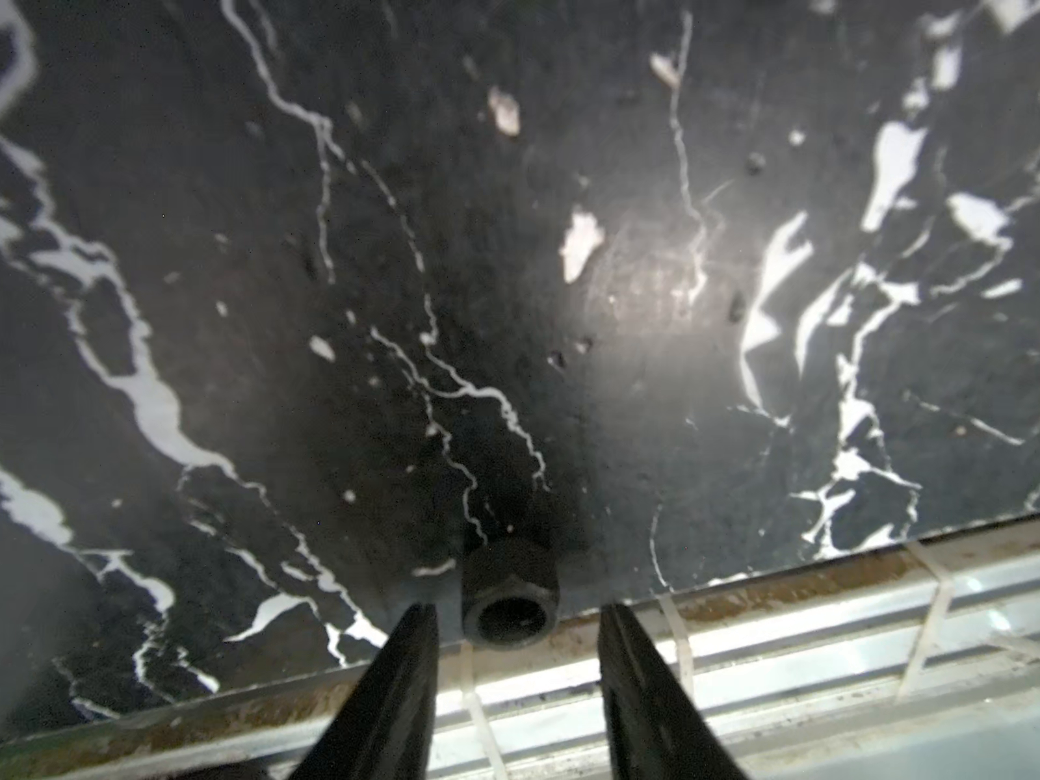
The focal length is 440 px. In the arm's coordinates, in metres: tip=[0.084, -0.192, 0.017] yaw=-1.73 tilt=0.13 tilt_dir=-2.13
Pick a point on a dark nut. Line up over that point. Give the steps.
Dark nut: pixel (510, 594)
Going straight down, the gripper lands at: (522, 617)
Gap right in the picture ≈ -0.003 m
Gap up in the picture ≈ 0.010 m
Picture right, in the arm's axes = (cos(yaw), sin(yaw)) = (cos(-1.73), sin(-1.73)) = (-0.159, -0.987)
Picture up, in the arm's axes = (-sin(yaw), cos(yaw)) = (0.987, -0.159)
Move = gap right × picture right + gap up × picture up = -0.003 × (-0.159, -0.987) + 0.010 × (0.987, -0.159) = (0.010, 0.001) m
New position = tip + move = (0.084, -0.192) + (0.010, 0.001) = (0.094, -0.191) m
Length of the move = √(0.010² + 0.001²) = 0.010 m
Already lined up (within 0.02 m)? 0.010 < 0.02, so yes
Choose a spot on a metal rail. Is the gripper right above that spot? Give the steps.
Metal rail: pixel (857, 608)
Going straight down, the gripper lands at: (522, 617)
Gap right in the picture ≈ 0.096 m
Gap up in the picture ≈ -0.023 m, after correcting for the viewing angle (in raw pixels, the point is above the landing spot)
Picture right, in the arm's axes = (cos(yaw), sin(yaw)) = (cos(-1.73), sin(-1.73)) = (-0.159, -0.987)
Picture up, in the arm's axes = (-sin(yaw), cos(yaw)) = (0.987, -0.159)
Move = gap right × picture right + gap up × picture up = 0.096 × (-0.159, -0.987) + (-0.023) × (0.987, -0.159) = (-0.038, -0.091) m
New position = tip + move = (0.084, -0.192) + (-0.038, -0.091) = (0.046, -0.283) m
Length of the move = √((-0.038)² + (-0.091)²) = 0.099 m
Lined up (within 0.02 m)? 0.099 ≥ 0.02, so no
